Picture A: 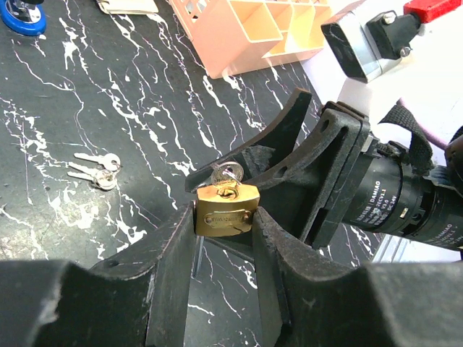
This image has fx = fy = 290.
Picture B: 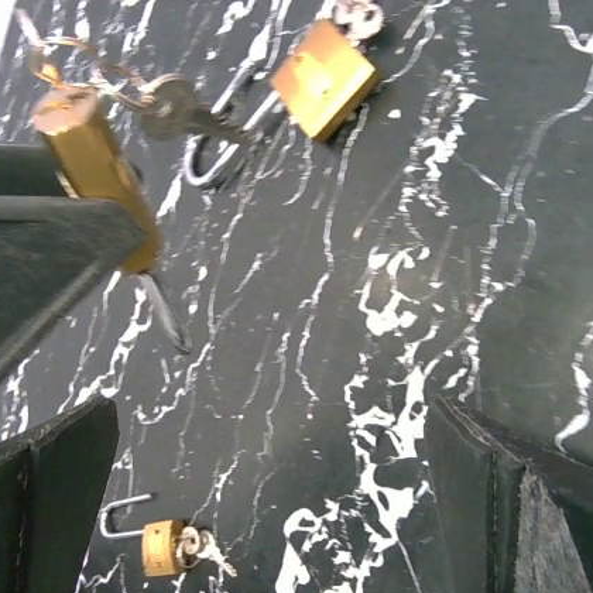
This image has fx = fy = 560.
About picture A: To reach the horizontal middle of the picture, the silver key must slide right.
